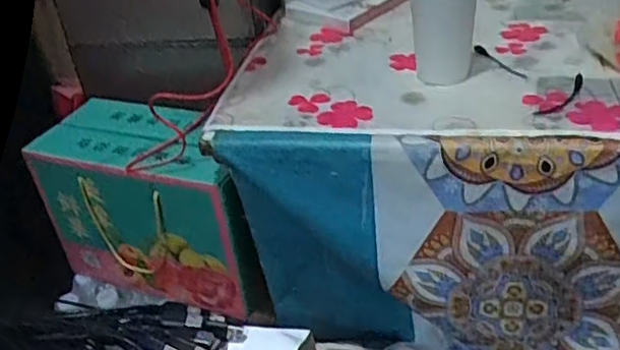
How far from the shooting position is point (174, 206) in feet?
2.80

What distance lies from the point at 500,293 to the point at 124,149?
527 millimetres

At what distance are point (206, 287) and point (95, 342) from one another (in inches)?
16.73

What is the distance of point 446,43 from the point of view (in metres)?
0.84

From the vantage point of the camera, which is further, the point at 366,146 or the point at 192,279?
the point at 192,279

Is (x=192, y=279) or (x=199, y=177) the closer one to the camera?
(x=199, y=177)

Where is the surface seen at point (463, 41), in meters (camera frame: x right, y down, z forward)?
(0.199, -0.173, 0.846)

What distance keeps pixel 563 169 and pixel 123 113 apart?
61.1 cm

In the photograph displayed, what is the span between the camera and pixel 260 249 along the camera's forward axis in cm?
85.2

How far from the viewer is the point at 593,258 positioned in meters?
0.74

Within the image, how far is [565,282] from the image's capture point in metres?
0.77

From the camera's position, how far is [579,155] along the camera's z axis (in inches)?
26.79

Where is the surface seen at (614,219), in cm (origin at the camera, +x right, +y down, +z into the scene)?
(33.1, 4.8, 71.2)

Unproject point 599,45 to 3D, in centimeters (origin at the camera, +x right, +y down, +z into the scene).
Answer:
(35.1, -15.7, 79.5)

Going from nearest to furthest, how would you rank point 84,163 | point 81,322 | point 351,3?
1. point 81,322
2. point 84,163
3. point 351,3

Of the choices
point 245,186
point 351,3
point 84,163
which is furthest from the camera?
point 351,3

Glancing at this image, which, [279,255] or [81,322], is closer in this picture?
[81,322]

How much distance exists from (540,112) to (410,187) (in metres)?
0.17

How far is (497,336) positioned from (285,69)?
17.22 inches

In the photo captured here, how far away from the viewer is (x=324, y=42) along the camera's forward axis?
0.93 m

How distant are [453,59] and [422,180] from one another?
0.24 meters

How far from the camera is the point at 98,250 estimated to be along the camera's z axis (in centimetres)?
97.3

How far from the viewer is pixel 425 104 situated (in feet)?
2.47
